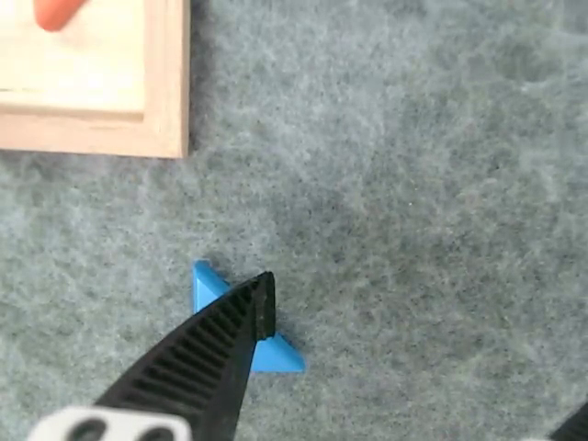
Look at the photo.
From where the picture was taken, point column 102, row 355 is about 14.5 centimeters away.
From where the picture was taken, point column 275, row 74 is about 13.0 centimeters away.
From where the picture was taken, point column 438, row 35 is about 12.9 centimeters away.
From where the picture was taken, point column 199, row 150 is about 13.3 centimeters away.
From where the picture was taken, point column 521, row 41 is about 13.0 centimeters away.
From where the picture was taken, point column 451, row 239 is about 14.1 centimeters away.
